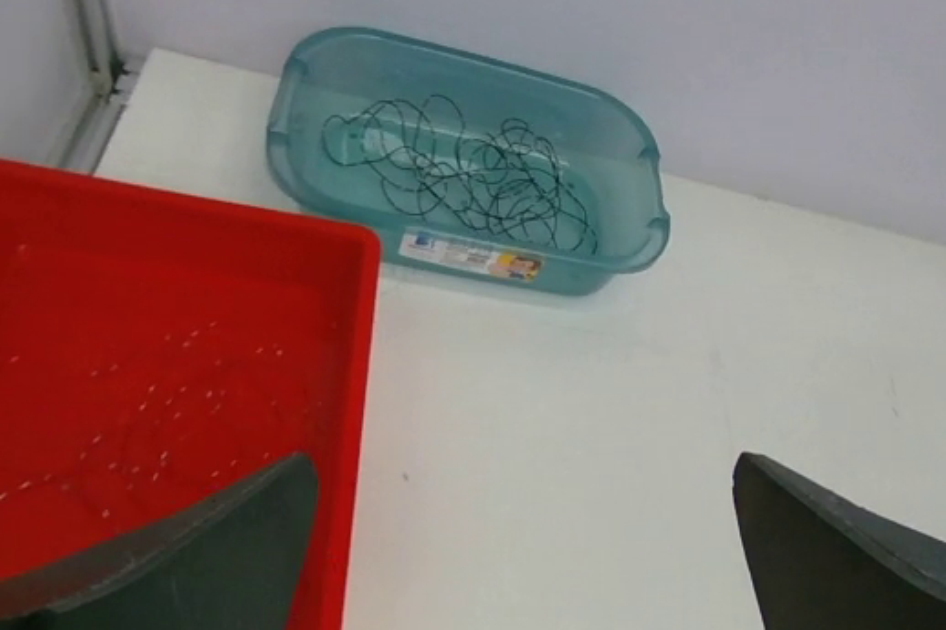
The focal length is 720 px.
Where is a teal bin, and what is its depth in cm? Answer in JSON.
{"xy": [492, 170], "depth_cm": 76.2}
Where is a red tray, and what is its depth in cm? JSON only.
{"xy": [150, 344], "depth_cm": 54.7}
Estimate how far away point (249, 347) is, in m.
0.572
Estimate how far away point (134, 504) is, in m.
0.484
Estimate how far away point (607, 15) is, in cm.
69.3
